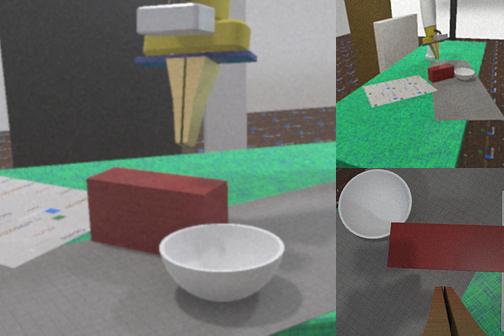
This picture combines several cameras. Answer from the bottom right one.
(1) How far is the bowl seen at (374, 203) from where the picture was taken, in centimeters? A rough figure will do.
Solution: 21 centimeters
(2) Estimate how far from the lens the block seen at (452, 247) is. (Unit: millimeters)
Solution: 128 millimeters
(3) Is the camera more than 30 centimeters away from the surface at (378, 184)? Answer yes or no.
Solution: no
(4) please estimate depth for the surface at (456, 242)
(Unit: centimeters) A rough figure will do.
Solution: 13 centimeters
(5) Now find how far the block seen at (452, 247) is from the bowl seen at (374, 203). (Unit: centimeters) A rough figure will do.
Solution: 15 centimeters
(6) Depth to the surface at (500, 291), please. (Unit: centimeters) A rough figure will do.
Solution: 17 centimeters
